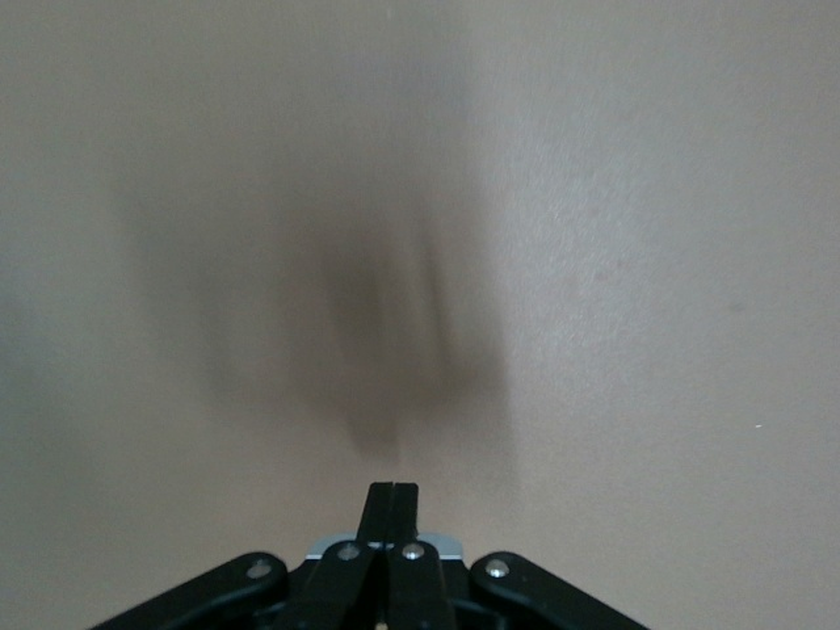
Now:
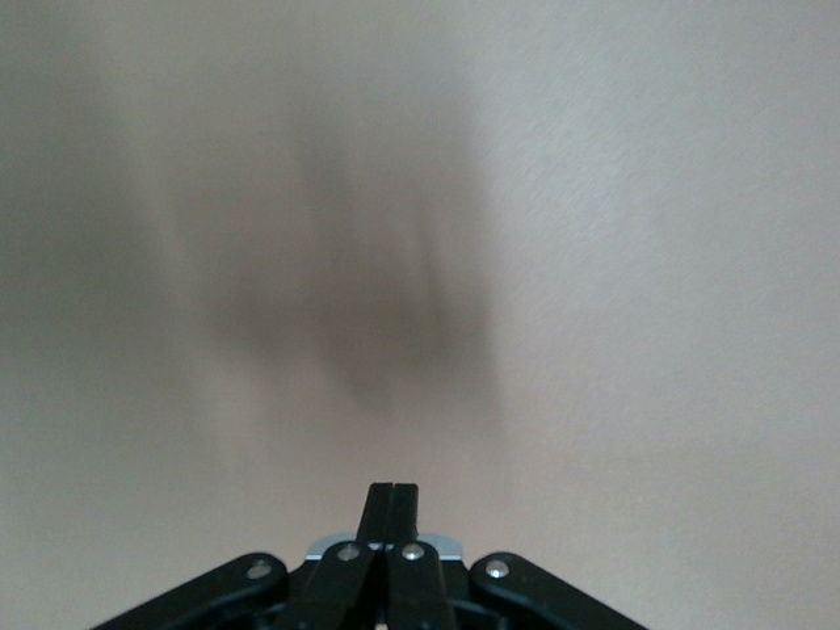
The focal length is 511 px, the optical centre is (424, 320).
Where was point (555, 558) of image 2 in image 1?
out of view
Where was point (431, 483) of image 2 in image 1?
out of view
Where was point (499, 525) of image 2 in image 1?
out of view
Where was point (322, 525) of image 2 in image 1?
out of view
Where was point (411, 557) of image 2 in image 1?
on the gripper
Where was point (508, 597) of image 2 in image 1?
on the gripper
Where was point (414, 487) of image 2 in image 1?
on the gripper
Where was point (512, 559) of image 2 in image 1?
on the gripper
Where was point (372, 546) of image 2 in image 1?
on the gripper
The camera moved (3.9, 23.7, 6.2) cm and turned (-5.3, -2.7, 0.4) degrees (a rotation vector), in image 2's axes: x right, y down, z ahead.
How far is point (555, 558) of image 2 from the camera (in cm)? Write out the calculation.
Same point in image 1: out of view, so can't triangulate
Depth by eye ≈ 20.6 cm
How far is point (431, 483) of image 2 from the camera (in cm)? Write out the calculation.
Same point in image 1: out of view, so can't triangulate
Depth by eye ≈ 20.2 cm
